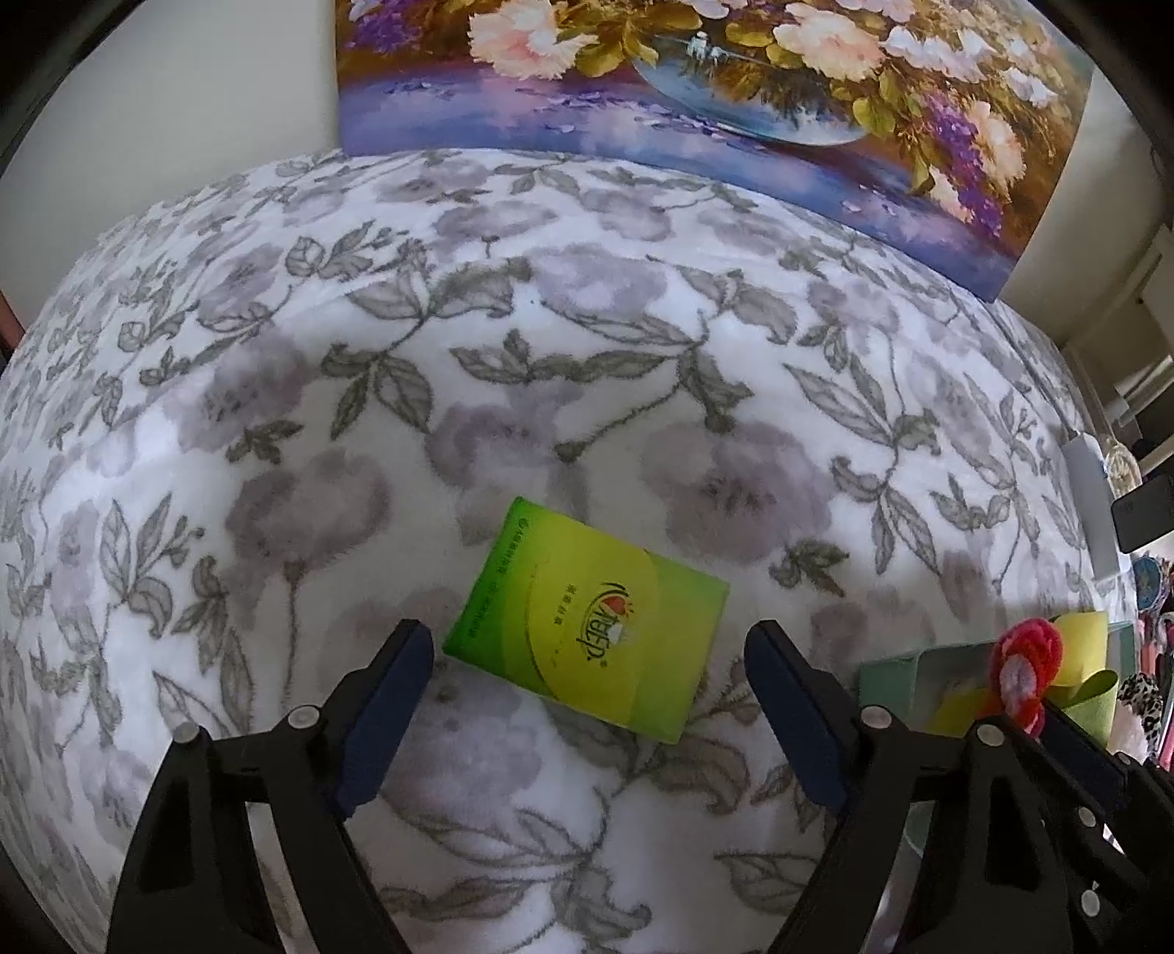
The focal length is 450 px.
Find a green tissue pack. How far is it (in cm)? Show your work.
Location: (588, 621)
Opposite edges: (480, 575), (704, 667)
Size in the image = √((704 − 480)² + (667 − 575)²) = 242 px
True size ≈ 6.1 cm
Distance = focal length × true size / size in the image = 450 × 6.1 / 242 = 11.3 cm
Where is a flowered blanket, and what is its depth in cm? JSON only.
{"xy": [279, 412], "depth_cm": 15.0}
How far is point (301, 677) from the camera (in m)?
0.11
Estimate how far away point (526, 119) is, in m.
0.23
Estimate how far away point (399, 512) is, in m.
0.14
